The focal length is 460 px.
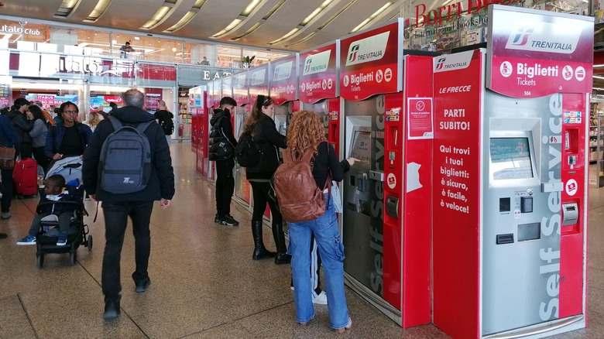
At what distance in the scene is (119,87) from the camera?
19.1m

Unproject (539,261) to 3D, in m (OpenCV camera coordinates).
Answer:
(1.46, 0.57, 2.82)

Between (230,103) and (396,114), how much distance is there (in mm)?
3025

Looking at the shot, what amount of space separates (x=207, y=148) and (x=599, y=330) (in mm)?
8100

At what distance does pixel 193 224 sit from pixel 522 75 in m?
4.24

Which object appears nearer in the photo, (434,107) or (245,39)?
(434,107)

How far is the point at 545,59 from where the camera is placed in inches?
107

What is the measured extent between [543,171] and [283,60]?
3.14 metres

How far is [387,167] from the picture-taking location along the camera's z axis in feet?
10.0

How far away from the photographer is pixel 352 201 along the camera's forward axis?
360cm

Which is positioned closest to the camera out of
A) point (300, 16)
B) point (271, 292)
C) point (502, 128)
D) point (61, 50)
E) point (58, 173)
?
point (502, 128)

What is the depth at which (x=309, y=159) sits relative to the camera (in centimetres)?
280

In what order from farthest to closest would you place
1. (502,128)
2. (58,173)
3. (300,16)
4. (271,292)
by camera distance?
1. (300,16)
2. (58,173)
3. (271,292)
4. (502,128)

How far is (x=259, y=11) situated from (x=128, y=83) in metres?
7.79

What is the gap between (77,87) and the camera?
17844 millimetres

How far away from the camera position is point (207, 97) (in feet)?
31.9

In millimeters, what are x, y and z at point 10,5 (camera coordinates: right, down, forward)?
(-12217, -6863, 19141)

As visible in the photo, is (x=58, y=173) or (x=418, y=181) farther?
(x=58, y=173)

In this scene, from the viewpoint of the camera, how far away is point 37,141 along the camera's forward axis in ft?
25.0

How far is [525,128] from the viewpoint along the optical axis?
2744mm

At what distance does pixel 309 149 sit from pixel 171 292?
1.65 m

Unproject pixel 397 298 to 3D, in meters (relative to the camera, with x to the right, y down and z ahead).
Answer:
(0.63, 0.84, 2.99)
